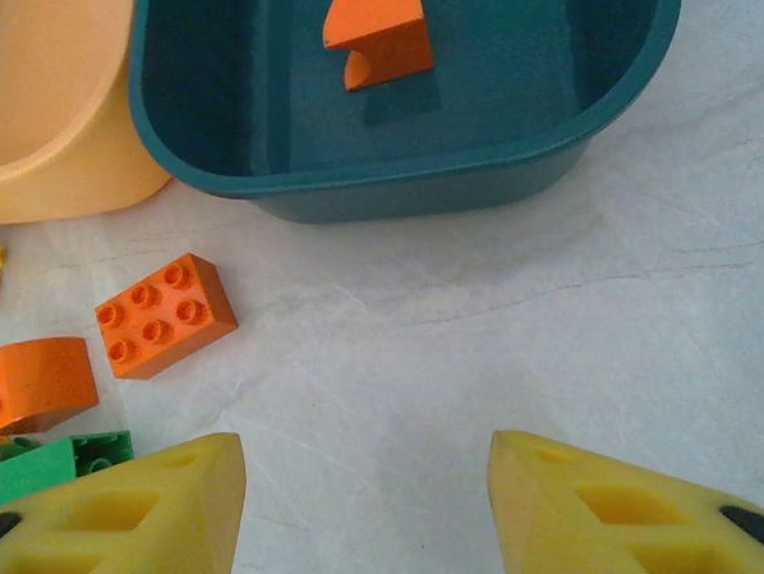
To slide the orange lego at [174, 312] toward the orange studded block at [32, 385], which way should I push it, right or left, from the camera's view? left
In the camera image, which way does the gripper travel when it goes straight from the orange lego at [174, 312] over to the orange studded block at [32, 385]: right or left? left
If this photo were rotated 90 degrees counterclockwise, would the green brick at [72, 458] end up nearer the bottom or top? bottom
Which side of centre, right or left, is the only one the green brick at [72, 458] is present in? left
